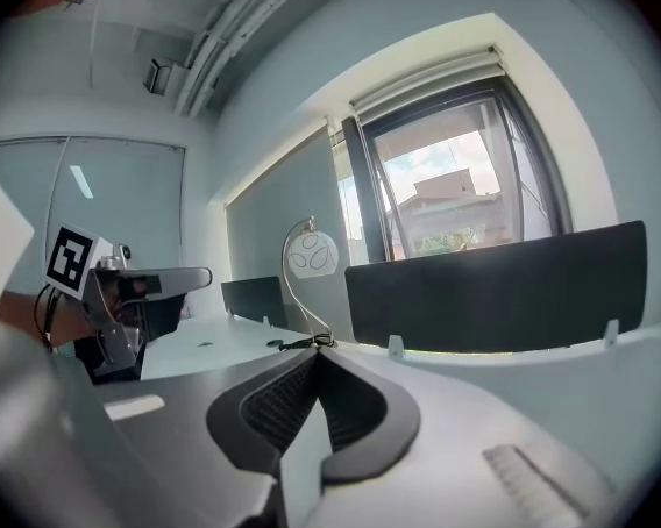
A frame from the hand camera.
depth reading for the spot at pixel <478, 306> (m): 0.30
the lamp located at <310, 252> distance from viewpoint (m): 0.40
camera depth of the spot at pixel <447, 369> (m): 0.31
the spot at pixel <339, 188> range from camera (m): 0.72
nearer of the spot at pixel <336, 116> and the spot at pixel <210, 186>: spot at pixel <336, 116>
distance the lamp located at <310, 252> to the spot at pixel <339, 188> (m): 0.44
